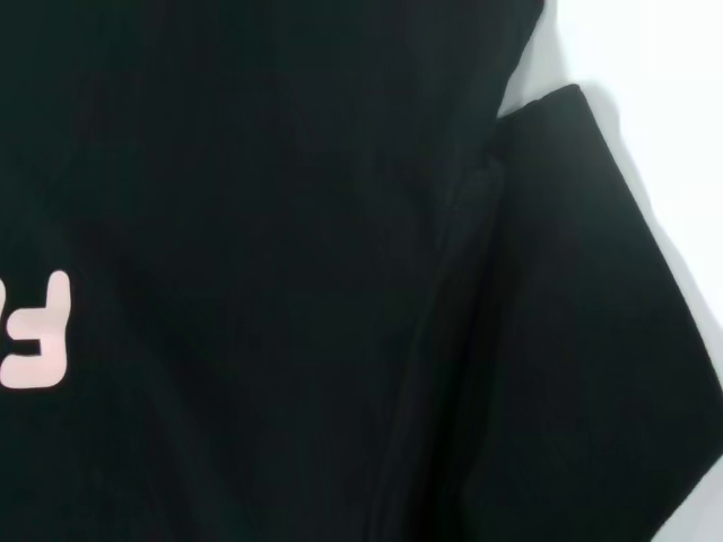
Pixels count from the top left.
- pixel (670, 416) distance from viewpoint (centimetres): 19.6
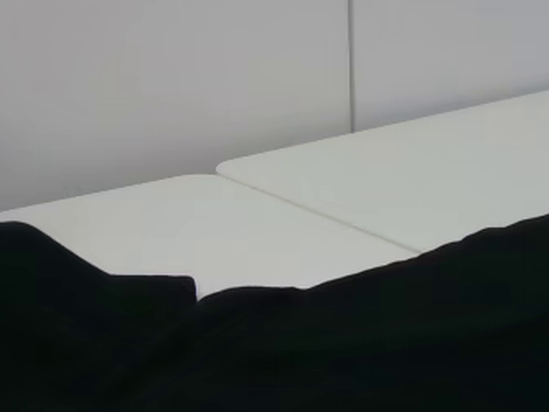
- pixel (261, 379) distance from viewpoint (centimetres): 49.1
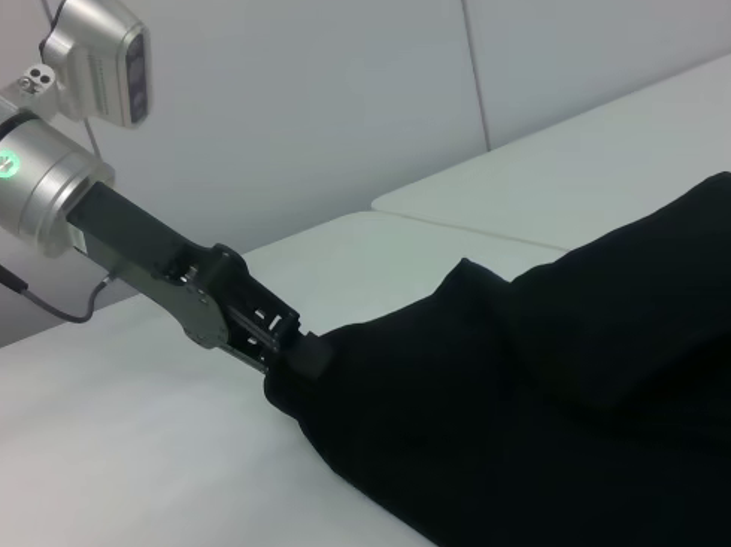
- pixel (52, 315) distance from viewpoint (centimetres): 83.1
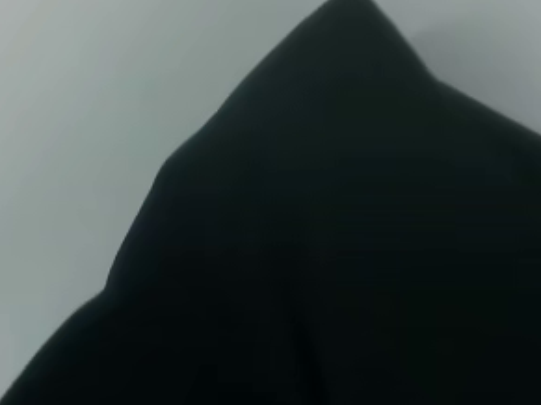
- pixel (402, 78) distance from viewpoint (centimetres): 32.3
